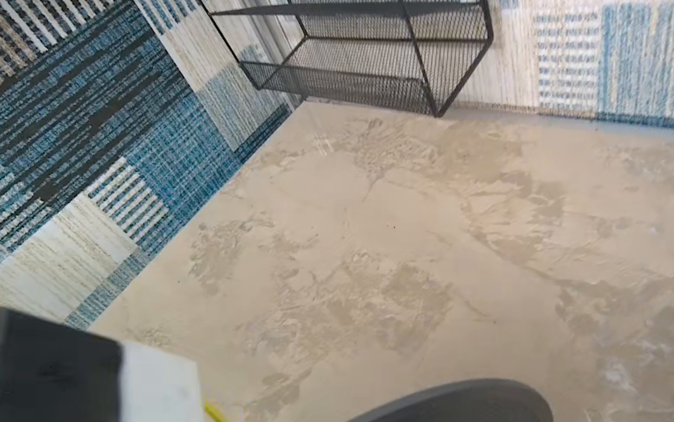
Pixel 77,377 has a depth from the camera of 9 centimetres.
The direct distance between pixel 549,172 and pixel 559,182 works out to 2 centimetres.
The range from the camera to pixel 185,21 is 69 centimetres.
